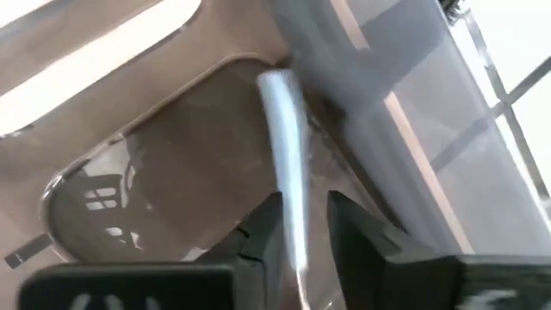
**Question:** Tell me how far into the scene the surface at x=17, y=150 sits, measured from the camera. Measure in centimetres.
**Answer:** Approximately 10.9 cm.

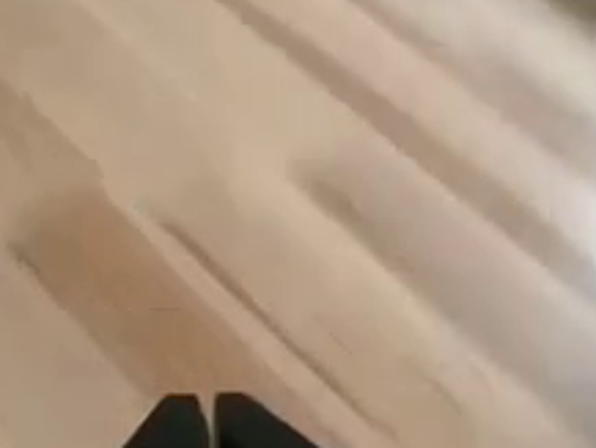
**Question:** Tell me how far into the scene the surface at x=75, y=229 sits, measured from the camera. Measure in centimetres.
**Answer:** Approximately 27.8 cm.

